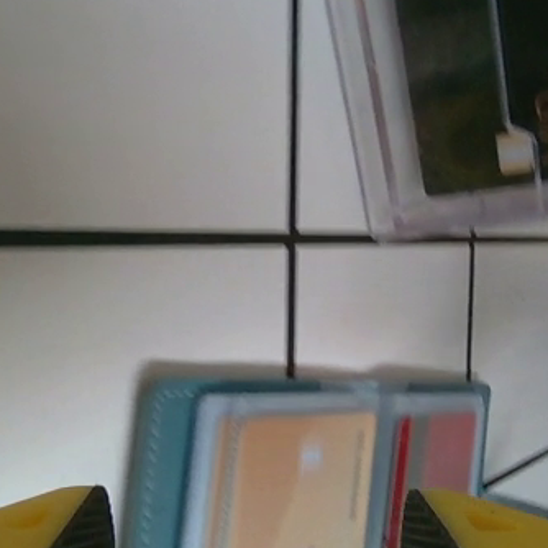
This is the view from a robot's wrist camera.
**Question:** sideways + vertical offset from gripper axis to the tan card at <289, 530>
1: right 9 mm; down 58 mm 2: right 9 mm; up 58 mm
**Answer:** 1

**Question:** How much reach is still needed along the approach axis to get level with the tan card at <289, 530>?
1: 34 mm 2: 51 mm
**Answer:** 2

